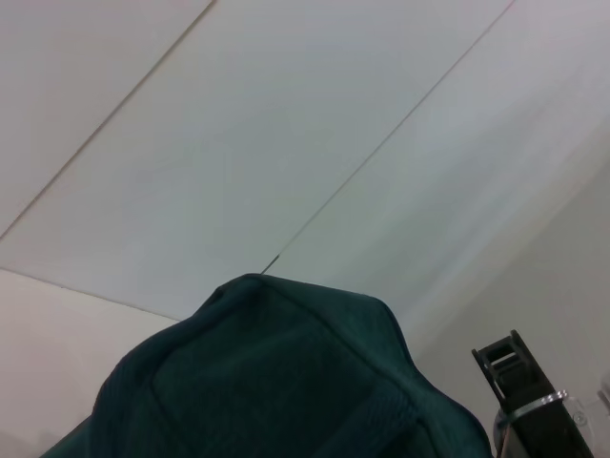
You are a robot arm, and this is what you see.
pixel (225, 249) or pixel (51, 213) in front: pixel (51, 213)
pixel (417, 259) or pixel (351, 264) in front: pixel (351, 264)
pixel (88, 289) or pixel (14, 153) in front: pixel (14, 153)
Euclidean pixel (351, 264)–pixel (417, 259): 0.259 metres
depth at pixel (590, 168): 1.661 metres
